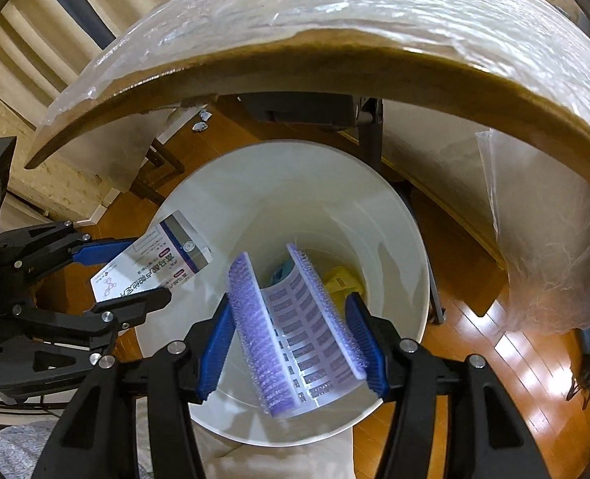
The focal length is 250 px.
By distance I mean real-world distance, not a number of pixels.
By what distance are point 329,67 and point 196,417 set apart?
0.794 ft

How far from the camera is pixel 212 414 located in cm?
17.3

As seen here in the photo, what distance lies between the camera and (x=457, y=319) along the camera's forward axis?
0.74 m

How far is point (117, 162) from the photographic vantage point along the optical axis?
33.5 centimetres

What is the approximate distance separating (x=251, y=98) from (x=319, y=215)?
0.589 feet

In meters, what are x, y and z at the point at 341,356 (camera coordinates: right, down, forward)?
(0.017, 0.042, 0.081)

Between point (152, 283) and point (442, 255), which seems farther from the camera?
point (442, 255)

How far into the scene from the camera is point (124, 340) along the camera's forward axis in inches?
40.99

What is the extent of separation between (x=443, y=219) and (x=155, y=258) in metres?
0.99

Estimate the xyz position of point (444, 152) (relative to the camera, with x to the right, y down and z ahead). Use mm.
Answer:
(392, -228, 538)

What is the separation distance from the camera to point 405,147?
1.951ft

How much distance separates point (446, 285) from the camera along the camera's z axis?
79.1 centimetres

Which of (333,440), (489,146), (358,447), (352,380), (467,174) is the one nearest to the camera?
(352,380)

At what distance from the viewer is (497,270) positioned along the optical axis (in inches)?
29.09

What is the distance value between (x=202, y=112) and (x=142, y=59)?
1.65 metres

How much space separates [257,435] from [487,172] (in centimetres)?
62.1

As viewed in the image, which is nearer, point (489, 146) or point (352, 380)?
point (352, 380)

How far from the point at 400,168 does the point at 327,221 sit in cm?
51.3

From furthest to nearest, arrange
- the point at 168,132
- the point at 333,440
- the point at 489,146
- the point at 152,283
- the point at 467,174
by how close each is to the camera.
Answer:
the point at 168,132
the point at 467,174
the point at 489,146
the point at 333,440
the point at 152,283

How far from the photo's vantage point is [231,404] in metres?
0.20

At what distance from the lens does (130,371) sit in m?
0.06

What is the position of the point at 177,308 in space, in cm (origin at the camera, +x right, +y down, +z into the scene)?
(-13.3, 7.8, 25.1)

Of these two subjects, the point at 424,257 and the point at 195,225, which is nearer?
the point at 424,257
